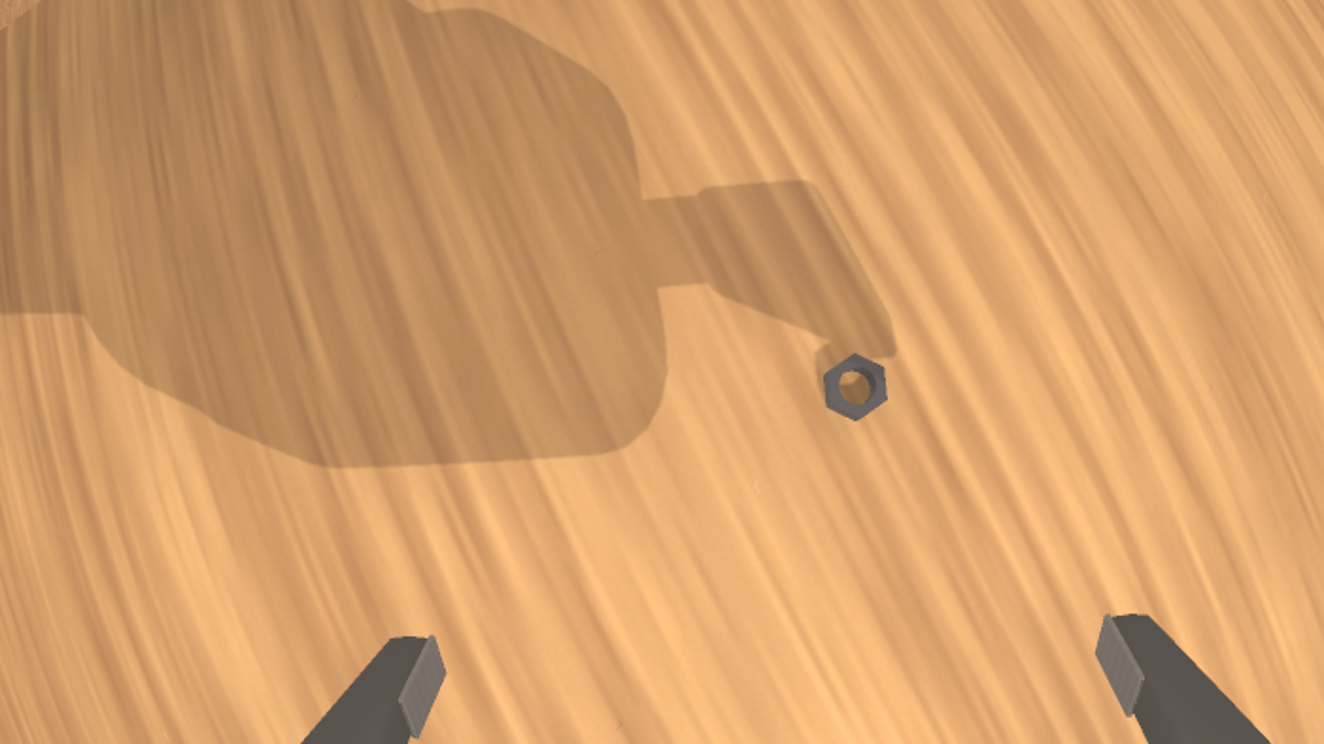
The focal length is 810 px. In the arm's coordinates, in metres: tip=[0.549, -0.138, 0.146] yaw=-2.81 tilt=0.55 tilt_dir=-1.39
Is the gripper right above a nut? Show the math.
Nut: pixel (871, 376)
Where the gripper would land: (740, 600)
Error right in the image ≈ 0.031 m
Error up in the image ≈ 0.049 m
Image right, in the arm's axes = (cos(yaw), sin(yaw)) = (cos(-2.81), sin(-2.81)) = (-0.946, -0.326)
Image up, in the arm's axes = (-sin(yaw), cos(yaw)) = (0.326, -0.946)
Move = error right × image right + error up × image up = 0.031 × (-0.946, -0.326) + 0.049 × (0.326, -0.946) = (-0.013, -0.056) m
Goal = tip + move = (0.549, -0.138) + (-0.013, -0.056) = (0.536, -0.194) m
Distance to move = √((-0.013)² + (-0.056)²) = 0.057 m
Lined up (within 0.02 m)? 0.057 ≥ 0.02, so no
